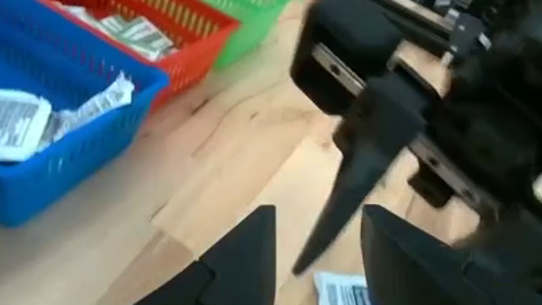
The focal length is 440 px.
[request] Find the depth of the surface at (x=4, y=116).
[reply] Roughly 247mm from the viewpoint.
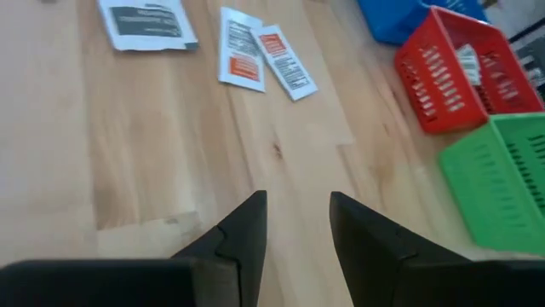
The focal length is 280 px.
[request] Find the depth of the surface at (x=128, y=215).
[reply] Roughly 126mm from the viewpoint.
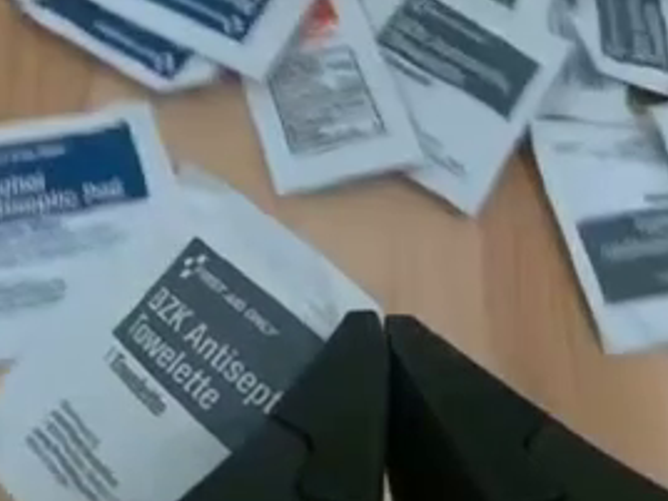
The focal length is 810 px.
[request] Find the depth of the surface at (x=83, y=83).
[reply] Roughly 170mm from the viewpoint.
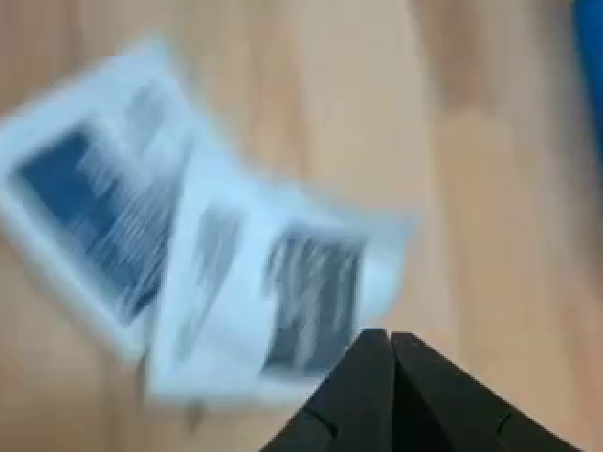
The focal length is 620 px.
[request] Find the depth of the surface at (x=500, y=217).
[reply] Roughly 194mm from the viewpoint.
